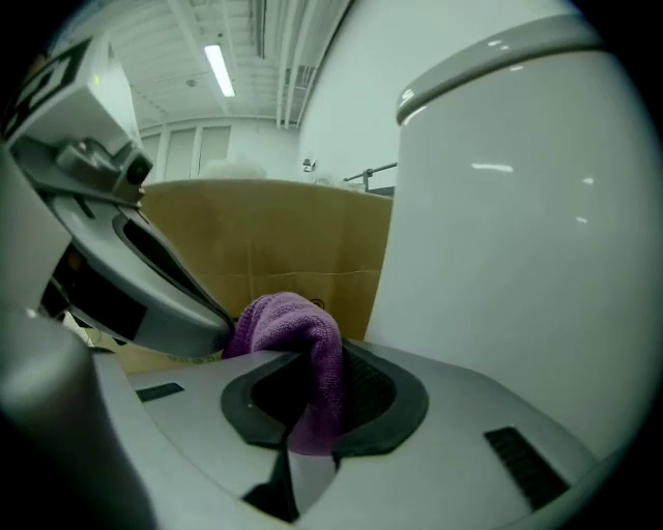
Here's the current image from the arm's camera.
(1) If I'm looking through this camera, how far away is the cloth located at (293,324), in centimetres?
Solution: approx. 8.9 cm
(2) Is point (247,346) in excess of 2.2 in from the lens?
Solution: yep
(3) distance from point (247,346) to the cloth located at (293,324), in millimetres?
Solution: approx. 45 mm
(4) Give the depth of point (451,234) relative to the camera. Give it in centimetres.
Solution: approx. 6.6 cm
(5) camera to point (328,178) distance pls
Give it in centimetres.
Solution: approx. 29.6 cm
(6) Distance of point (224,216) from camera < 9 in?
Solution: yep
